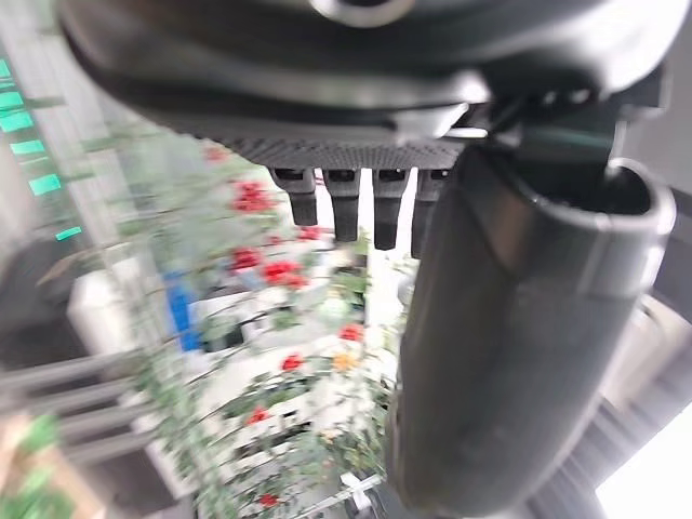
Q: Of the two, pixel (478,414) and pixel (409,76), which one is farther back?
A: Pixel (478,414).
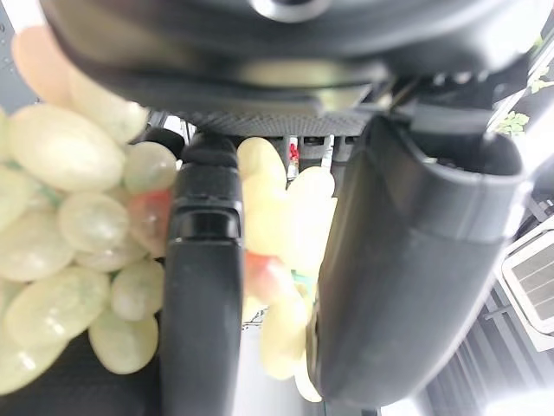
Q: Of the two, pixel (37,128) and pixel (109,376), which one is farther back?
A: Pixel (109,376).
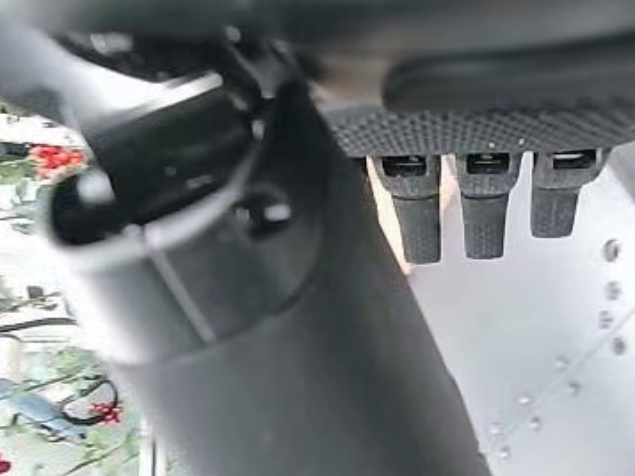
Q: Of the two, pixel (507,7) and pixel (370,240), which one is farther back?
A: Pixel (370,240).
